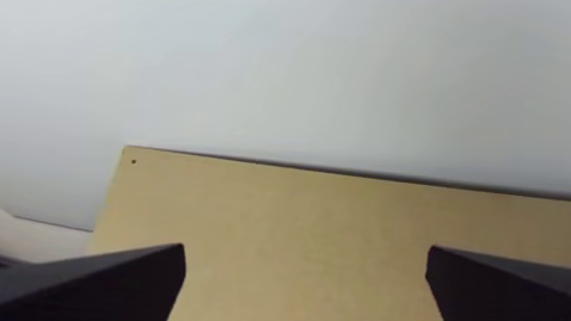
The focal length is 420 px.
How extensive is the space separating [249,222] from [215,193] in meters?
0.06

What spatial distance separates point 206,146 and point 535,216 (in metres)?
0.54

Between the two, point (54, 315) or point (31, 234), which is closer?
point (54, 315)

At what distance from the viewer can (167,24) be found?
42.3 cm

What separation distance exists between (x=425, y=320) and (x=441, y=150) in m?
0.25

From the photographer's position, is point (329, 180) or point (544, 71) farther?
point (329, 180)

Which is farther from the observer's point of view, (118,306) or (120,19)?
(120,19)

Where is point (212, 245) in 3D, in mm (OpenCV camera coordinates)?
(-93, 108, 512)

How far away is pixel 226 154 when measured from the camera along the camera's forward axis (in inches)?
23.80

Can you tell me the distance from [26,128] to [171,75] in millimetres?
303

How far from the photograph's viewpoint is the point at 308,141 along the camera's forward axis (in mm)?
573

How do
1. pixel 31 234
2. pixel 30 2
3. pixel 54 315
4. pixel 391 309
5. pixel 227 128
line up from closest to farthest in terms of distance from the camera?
pixel 54 315, pixel 30 2, pixel 391 309, pixel 227 128, pixel 31 234

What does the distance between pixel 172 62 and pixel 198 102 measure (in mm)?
70

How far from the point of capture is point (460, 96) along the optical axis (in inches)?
19.20

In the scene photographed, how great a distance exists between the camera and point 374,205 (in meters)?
0.57

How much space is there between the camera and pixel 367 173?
624mm

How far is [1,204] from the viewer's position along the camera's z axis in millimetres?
813

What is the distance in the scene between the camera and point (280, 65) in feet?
1.53

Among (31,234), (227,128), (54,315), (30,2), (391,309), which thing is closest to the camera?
(54,315)

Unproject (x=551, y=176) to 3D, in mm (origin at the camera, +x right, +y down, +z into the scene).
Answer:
(460, 30, 612)

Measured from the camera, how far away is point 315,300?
482mm

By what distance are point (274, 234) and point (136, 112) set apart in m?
0.25

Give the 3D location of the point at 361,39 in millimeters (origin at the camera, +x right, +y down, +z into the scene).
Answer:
(81, -131, 429)
